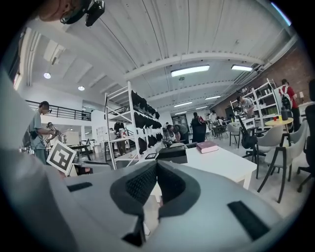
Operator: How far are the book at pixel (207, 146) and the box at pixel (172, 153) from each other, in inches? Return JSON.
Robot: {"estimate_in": 12.3}
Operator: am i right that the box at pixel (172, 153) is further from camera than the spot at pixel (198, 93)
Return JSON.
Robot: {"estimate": false}
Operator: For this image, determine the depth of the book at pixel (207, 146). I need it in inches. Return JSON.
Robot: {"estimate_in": 22.0}
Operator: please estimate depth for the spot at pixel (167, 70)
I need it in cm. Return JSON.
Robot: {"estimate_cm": 205.4}
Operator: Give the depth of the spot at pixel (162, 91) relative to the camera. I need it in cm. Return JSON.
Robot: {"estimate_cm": 339.3}
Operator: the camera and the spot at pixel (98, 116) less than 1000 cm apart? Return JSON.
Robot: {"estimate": true}
